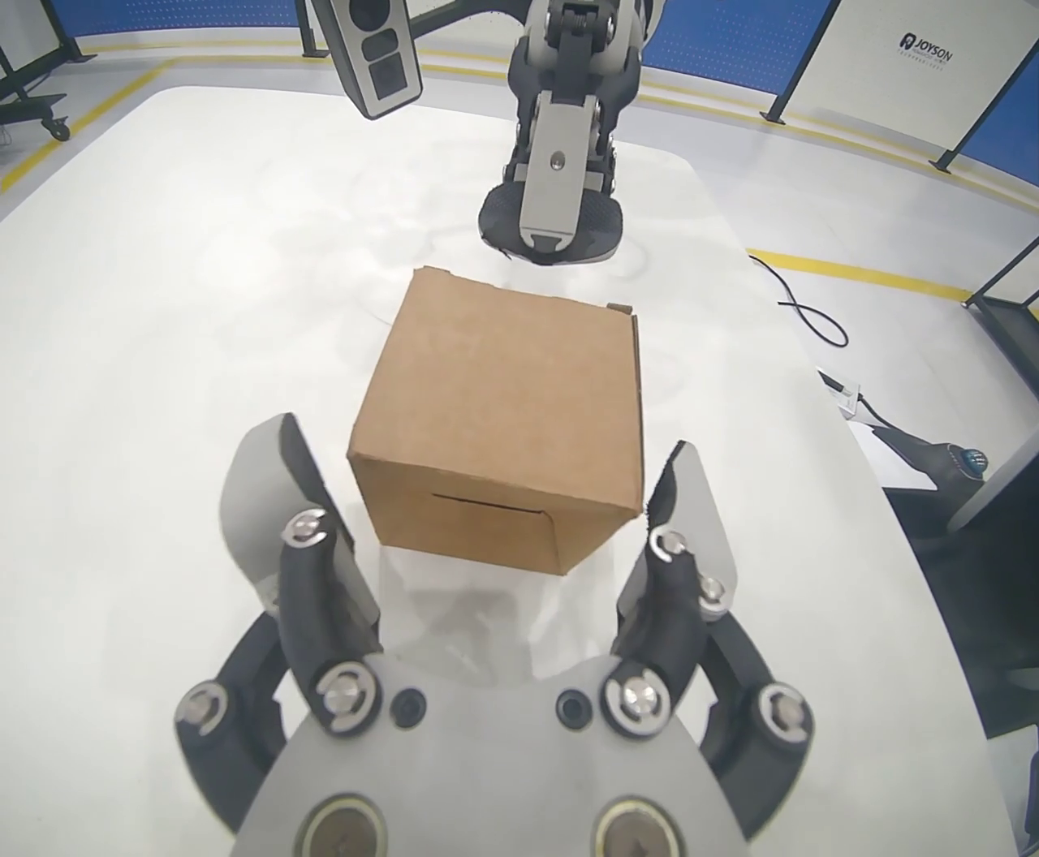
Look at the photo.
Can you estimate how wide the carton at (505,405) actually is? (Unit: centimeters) The carton at (505,405): about 7.7 centimeters.
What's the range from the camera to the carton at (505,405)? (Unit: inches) 4.2 inches or so.
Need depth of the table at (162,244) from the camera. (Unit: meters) The camera is 0.245 meters from the table at (162,244).
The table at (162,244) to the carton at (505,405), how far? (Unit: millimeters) Straight line: 290 millimeters.
